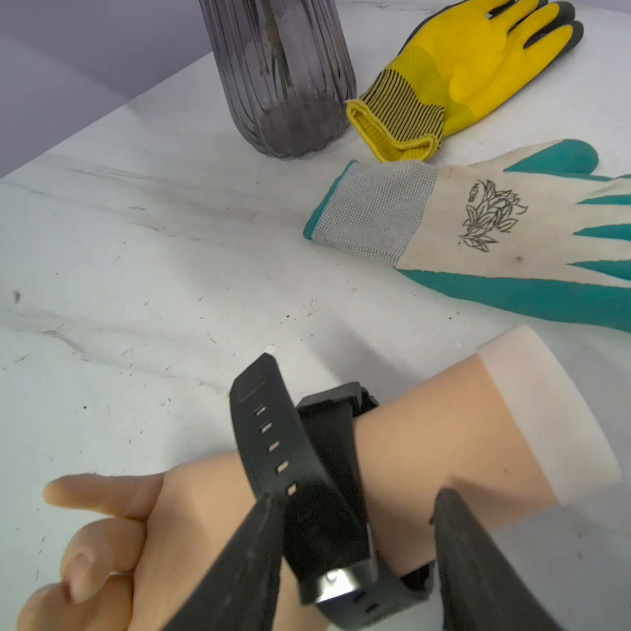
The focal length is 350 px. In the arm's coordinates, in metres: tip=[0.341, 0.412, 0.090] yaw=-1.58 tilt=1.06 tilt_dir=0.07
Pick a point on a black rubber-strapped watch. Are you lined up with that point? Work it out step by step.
Black rubber-strapped watch: pixel (320, 490)
Where the gripper would land, going straight down: (359, 512)
Error right in the image: about -0.010 m
Error up in the image: about 0.005 m
Image right, in the arm's axes = (cos(yaw), sin(yaw)) = (cos(-1.58), sin(-1.58)) = (-0.009, -1.000)
Image up, in the arm's axes = (-sin(yaw), cos(yaw)) = (1.000, -0.009)
Move = error right * image right + error up * image up = -0.010 * (-0.009, -1.000) + 0.005 * (1.000, -0.009) = (0.005, 0.010) m
Target = tip + move = (0.341, 0.412) + (0.005, 0.010) = (0.346, 0.422) m
Distance to move = sqrt(0.005^2 + 0.010^2) = 0.011 m
Lined up (within 0.02 m)? 0.011 < 0.02, so yes
